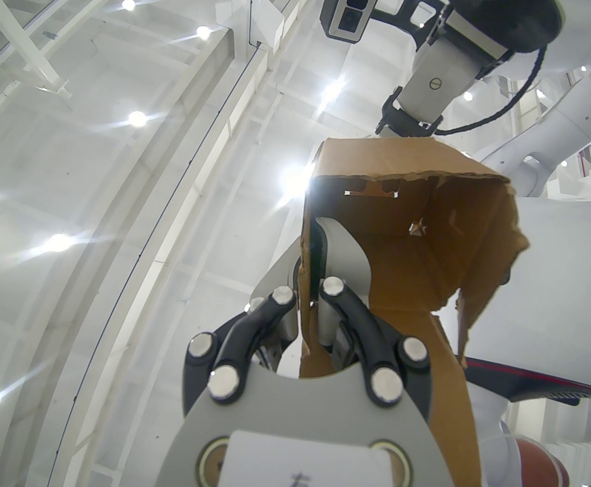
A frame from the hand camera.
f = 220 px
### Can you tell how far pixel [77, 83] is from the camera? (in meters) Just the number.
2.99

### What is the distance between the camera and pixel [253, 367]? (in meters) Just the number.
0.07

### Give me the direct distance from pixel [253, 367] to pixel [186, 313]. (in meters) Just the number.
4.62

